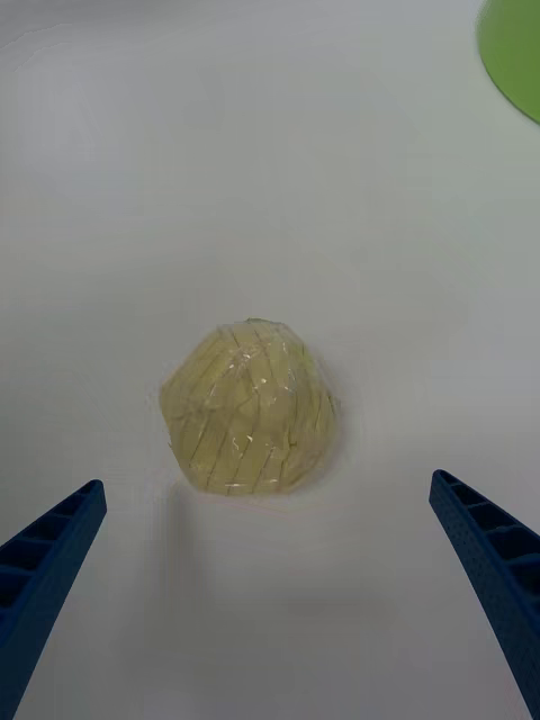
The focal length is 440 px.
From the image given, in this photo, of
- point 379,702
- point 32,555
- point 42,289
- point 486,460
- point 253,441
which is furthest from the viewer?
point 42,289

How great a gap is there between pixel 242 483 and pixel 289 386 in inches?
1.48

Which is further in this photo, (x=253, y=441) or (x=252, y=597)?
(x=252, y=597)

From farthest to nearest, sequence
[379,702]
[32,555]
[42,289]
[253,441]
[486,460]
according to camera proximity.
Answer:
[42,289] > [486,460] > [379,702] > [253,441] > [32,555]

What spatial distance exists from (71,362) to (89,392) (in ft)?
0.057

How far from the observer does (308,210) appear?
23.6 centimetres

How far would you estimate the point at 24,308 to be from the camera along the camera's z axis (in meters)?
0.217

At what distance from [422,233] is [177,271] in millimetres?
130

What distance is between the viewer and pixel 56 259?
22.6 cm

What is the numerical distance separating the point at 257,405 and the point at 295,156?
167 mm

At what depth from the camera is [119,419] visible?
0.664 ft

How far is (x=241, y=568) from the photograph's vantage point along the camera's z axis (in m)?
0.185

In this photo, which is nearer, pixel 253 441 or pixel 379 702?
pixel 253 441

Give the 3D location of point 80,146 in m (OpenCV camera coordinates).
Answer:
(-0.104, -0.122, 0.246)

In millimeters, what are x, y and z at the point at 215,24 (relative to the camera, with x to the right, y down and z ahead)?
(-31, -213, 274)

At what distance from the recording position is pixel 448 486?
124 mm

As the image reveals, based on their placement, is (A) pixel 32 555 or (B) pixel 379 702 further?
(B) pixel 379 702

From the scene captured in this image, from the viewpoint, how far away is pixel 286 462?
0.485ft

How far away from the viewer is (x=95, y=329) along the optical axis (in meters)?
0.215

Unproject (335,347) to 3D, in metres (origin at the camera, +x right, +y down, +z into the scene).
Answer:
(0.034, -0.008, 0.214)

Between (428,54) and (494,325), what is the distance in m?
0.180

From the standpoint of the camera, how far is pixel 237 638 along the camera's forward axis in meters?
0.178

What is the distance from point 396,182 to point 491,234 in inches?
2.27
